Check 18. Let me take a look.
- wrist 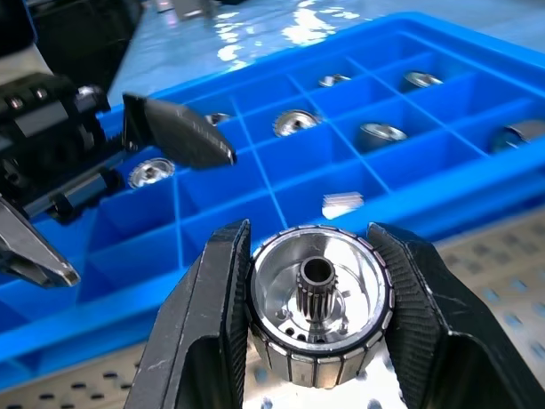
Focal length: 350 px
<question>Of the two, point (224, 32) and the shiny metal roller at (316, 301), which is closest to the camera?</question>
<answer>the shiny metal roller at (316, 301)</answer>
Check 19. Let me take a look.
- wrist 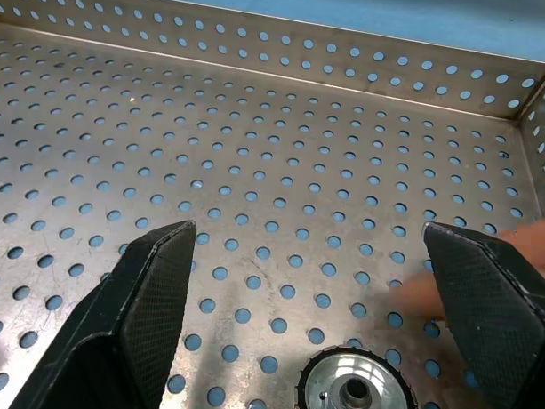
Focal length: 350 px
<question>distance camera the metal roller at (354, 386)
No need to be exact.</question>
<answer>11 cm</answer>
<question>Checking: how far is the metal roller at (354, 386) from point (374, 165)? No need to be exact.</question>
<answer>12 cm</answer>
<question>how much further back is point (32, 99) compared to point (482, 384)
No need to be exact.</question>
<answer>14 cm</answer>
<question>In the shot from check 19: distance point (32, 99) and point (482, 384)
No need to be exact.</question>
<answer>26 cm</answer>
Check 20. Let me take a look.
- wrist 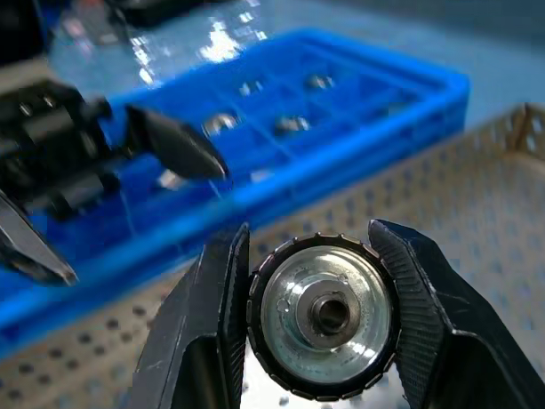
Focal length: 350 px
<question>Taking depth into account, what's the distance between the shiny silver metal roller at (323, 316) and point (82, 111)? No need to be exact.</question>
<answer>14 cm</answer>
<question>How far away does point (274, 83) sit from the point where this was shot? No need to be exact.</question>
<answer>35 cm</answer>
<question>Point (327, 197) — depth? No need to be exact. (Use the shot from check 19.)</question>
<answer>18 cm</answer>
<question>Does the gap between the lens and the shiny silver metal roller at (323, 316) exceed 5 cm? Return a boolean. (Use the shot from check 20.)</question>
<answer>true</answer>
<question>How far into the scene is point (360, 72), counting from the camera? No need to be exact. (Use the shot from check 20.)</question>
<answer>30 cm</answer>
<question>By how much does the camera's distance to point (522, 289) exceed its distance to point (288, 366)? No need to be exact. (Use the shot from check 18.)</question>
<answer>9 cm</answer>
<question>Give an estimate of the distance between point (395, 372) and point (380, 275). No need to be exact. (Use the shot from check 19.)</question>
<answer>5 cm</answer>
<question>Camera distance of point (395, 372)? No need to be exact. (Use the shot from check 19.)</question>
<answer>11 cm</answer>
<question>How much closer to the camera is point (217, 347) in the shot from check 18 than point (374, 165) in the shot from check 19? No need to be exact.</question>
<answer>13 cm</answer>
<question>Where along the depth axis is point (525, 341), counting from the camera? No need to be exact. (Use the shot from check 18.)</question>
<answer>15 cm</answer>
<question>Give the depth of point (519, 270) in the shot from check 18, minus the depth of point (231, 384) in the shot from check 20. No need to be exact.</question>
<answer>10 cm</answer>
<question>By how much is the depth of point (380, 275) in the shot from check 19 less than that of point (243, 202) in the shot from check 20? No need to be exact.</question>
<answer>3 cm</answer>
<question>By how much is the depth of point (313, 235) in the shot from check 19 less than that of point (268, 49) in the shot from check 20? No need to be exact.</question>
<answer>21 cm</answer>
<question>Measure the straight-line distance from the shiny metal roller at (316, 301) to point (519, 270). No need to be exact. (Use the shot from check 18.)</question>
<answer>14 cm</answer>
